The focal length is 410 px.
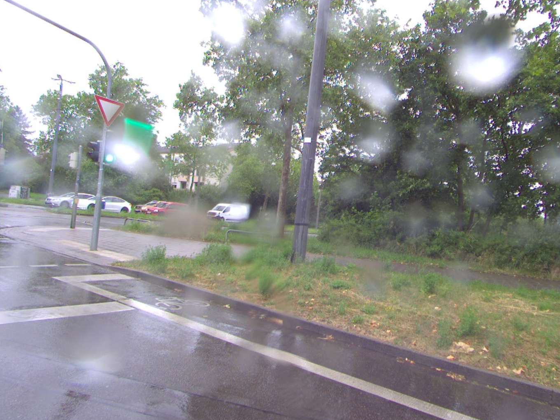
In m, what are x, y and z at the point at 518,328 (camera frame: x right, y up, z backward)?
(3.59, -1.72, -5.77)

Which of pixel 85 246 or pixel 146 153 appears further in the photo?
pixel 146 153

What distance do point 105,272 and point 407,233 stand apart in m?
12.5

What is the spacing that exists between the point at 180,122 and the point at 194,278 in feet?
44.6

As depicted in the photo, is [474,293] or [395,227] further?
[395,227]

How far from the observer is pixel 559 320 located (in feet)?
20.0

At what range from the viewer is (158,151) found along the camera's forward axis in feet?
147

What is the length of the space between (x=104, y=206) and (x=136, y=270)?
27.0 meters

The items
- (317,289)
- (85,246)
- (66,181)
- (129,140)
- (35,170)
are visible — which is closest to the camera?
(317,289)

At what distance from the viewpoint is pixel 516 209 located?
14634 mm

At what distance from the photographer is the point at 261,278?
785cm

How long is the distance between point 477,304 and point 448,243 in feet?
27.4

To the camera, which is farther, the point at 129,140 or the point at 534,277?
the point at 129,140

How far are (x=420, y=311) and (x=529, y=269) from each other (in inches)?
326

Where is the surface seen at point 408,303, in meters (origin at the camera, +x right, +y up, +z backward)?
(2.26, -1.58, -6.92)

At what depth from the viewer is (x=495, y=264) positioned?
43.7ft

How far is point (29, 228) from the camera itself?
15796mm

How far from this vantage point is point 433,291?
25.0ft

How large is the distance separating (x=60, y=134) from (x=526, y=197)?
41327mm

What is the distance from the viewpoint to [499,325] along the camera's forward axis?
5.85 m

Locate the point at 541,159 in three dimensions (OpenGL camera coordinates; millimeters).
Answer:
(9761, 1844, -14440)

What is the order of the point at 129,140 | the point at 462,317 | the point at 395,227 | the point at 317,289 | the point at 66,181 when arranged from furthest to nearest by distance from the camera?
the point at 66,181 → the point at 129,140 → the point at 395,227 → the point at 317,289 → the point at 462,317

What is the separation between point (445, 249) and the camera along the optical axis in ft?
48.1
